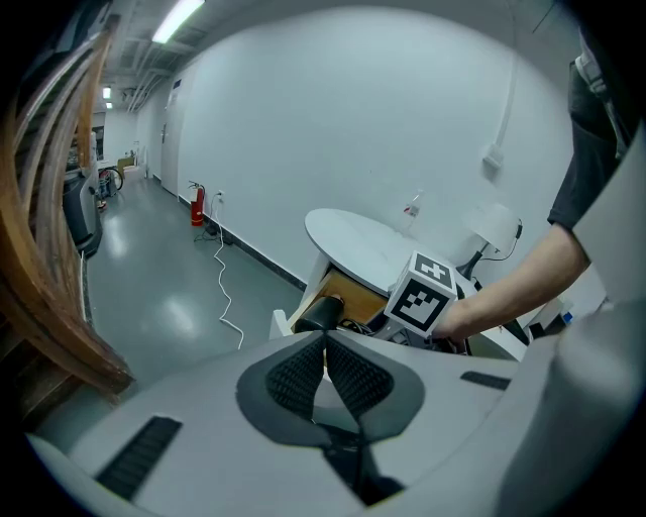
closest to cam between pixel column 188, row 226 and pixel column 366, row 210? Pixel column 366, row 210.
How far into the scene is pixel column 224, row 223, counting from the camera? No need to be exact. 4 ft.
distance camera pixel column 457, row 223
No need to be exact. 2 ft.
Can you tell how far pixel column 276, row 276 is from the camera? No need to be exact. 4 ft.
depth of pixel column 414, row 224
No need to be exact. 2 ft.
